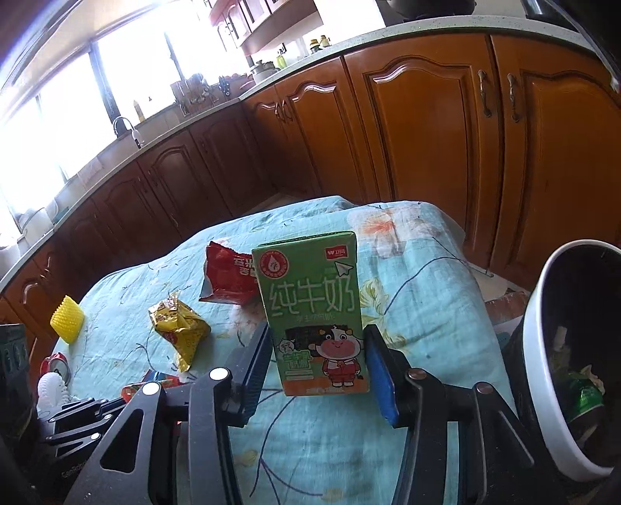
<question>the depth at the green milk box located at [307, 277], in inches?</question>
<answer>4.1 inches</answer>
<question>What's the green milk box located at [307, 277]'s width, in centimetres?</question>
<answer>4.3 centimetres</answer>
